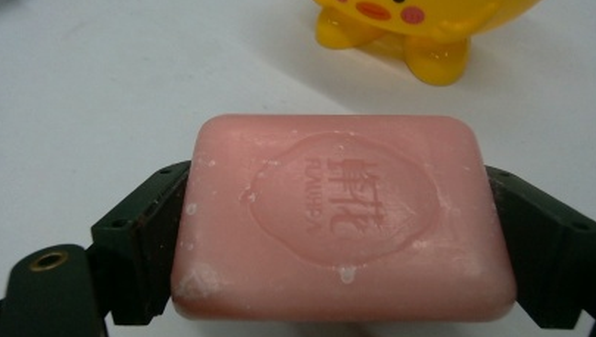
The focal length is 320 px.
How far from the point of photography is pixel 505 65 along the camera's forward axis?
0.555 ft

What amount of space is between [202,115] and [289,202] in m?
0.113

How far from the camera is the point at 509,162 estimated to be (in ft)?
0.458

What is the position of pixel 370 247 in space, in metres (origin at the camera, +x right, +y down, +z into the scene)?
(0.016, 0.017, 0.070)

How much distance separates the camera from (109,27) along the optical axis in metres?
0.221

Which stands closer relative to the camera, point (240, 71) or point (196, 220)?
point (196, 220)

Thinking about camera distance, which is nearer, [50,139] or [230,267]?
[230,267]

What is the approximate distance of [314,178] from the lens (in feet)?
0.255

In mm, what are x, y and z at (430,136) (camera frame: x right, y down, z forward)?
(35, -9, 84)

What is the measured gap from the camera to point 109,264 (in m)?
0.065

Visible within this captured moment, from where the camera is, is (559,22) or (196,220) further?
(559,22)

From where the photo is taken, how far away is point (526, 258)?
0.070 meters

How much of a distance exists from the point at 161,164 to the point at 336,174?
10.9 cm

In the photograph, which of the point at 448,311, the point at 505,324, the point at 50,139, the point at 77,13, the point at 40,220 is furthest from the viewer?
the point at 77,13

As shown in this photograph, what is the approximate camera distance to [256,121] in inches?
3.46

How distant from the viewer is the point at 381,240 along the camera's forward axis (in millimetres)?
70

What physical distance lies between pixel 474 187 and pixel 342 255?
0.122ft

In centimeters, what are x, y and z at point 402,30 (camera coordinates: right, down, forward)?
(4.8, -6.3, 14.5)

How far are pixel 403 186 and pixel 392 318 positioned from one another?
0.030 metres

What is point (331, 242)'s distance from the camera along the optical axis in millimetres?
70

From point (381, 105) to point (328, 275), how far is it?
11.6cm

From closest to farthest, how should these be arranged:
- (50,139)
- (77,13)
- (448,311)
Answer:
1. (448,311)
2. (50,139)
3. (77,13)

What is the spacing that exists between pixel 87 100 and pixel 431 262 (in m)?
0.199
